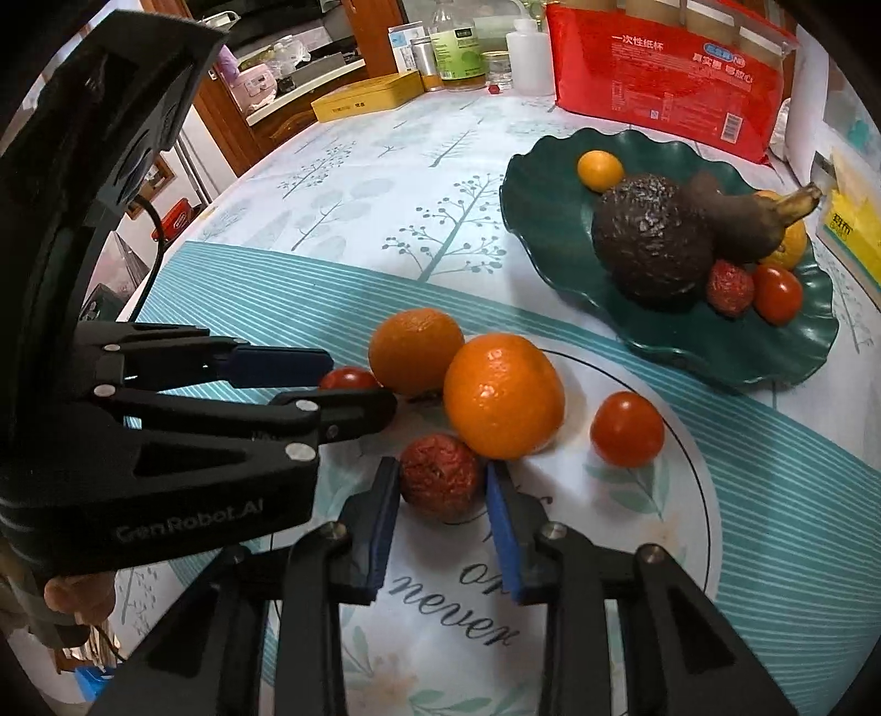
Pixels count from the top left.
### Can you measure the avocado at (653, 243) to the lychee at (441, 477) (meters)? Use a full sentence.
The actual distance between the avocado at (653, 243) and the lychee at (441, 477) is close to 0.121 m.

### What's the actual width across the lychee at (441, 477) (meters)? Tell me briefly.
The lychee at (441, 477) is roughly 0.032 m across.

### When you look at this picture and think about how far things are from the camera, which would you say is nearer, the avocado at (653, 243) or the green plate at (556, 166)? Use a full sentence.
Looking at the avocado at (653, 243) and the green plate at (556, 166), what sits nearer the lens is the avocado.

### Tell me the distance from the camera to the white mat at (597, 505). Answer in meters. Use a full sentence.
The camera is separated from the white mat at (597, 505) by 0.114 m.

### What distance is the lychee at (441, 477) from the camera at (meters)? Use a full sentence.
From where the picture was taken, the lychee at (441, 477) is about 0.108 m away.

